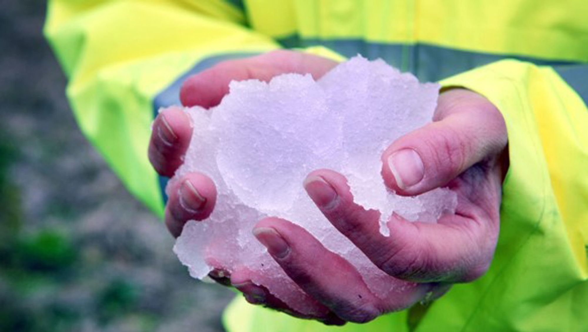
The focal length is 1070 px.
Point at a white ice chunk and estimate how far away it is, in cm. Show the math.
Location: (295, 148)
Edge pixels: (175, 245), (436, 84)
Apparent span = sqrt((436 - 175)^2 + (245 - 84)^2) = 307 px
Physical span ≈ 15.0 cm
Depth = focal length * physical span / apparent span = 1070 * 15.0 / 307 = 52.3 cm
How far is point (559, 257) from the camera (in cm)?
52.7
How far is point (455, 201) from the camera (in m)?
0.516
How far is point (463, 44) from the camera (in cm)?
61.8
